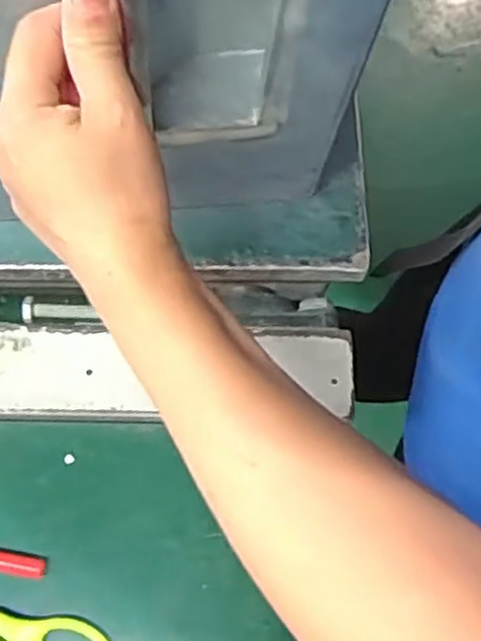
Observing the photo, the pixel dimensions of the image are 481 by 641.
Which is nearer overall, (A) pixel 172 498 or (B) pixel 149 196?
(B) pixel 149 196

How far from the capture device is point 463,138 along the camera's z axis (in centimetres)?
131.5

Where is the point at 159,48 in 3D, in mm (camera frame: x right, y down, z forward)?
(-40, -134, 371)

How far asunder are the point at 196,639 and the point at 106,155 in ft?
0.787

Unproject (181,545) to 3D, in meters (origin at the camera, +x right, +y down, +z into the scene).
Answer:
(-0.030, 0.115, 0.373)

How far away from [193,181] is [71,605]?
231mm

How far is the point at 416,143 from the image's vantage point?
4.291 ft

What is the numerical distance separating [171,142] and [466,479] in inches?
8.78

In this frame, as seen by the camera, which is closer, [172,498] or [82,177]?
[82,177]

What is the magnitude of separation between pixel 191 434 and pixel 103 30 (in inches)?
5.39

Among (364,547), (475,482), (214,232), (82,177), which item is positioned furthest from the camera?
(214,232)

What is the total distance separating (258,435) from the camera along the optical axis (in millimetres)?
220

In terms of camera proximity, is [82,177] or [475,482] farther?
[475,482]

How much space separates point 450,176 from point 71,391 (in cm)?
103.2

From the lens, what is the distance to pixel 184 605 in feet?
1.189

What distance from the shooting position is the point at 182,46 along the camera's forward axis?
372mm

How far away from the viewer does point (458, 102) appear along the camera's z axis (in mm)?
1368

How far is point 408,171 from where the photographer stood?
127.5 cm

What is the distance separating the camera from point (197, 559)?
372 millimetres

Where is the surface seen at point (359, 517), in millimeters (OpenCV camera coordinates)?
(32, 54, 201)

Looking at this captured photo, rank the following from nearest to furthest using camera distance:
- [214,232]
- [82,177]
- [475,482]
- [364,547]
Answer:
[364,547] → [82,177] → [475,482] → [214,232]

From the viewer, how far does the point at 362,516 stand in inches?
7.92

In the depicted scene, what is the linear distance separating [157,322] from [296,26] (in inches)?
5.56
